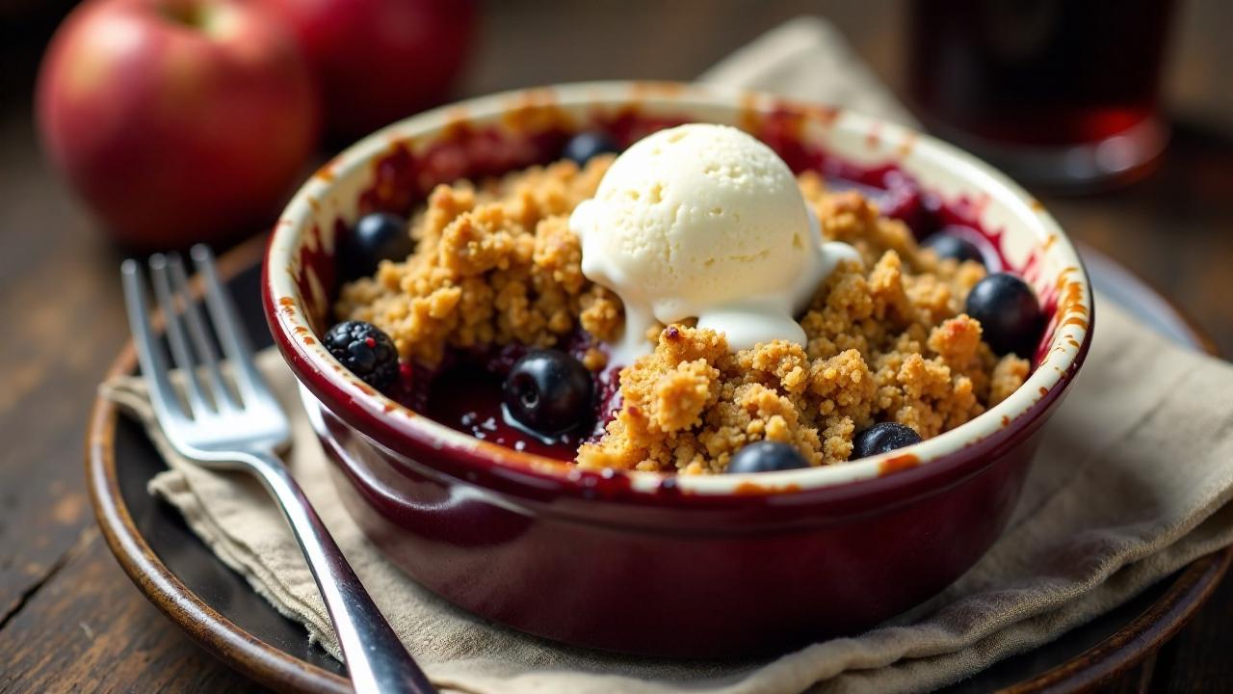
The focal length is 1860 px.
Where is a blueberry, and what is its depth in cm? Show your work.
Pixel: (549, 391)
Edges: (507, 376), (592, 413)
Span in the image = √((592 - 507)² + (413 - 376)²) = 93 px
Actual span ≈ 1.7 cm
Depth = focal length · actual span / span in the image = 1860 · 1.7 / 93 = 34.0 cm
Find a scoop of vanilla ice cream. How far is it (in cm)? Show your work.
Pixel: (703, 237)
Edges: (582, 202), (824, 277)
Span in the image = √((824 - 582)² + (277 - 202)²) = 253 px
Actual span ≈ 4.7 cm
Depth = focal length · actual span / span in the image = 1860 · 4.7 / 253 = 34.6 cm
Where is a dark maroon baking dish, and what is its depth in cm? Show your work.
Pixel: (669, 521)
Edges: (287, 360), (1034, 447)
Span in the image = √((1034 - 287)² + (447 - 360)²) = 752 px
Actual span ≈ 12.8 cm
Depth = focal length · actual span / span in the image = 1860 · 12.8 / 752 = 31.7 cm
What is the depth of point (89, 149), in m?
0.458
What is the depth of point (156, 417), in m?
0.370
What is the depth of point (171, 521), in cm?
34.9
